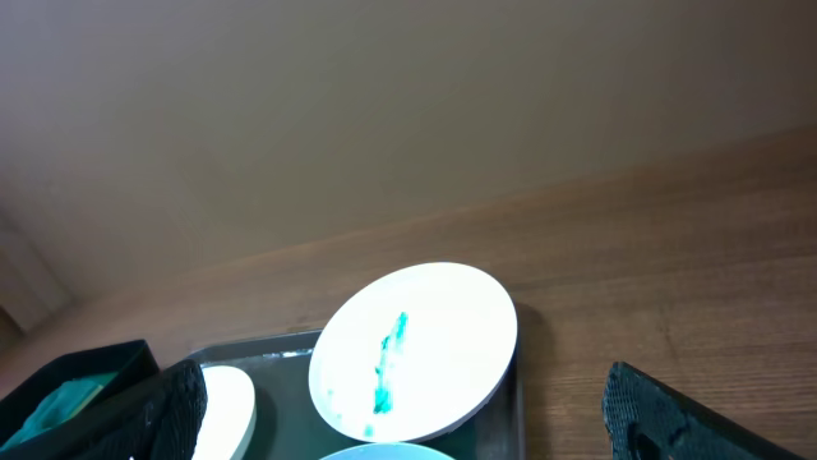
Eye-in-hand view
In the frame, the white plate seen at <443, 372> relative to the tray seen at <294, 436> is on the right.
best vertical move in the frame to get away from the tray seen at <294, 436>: up
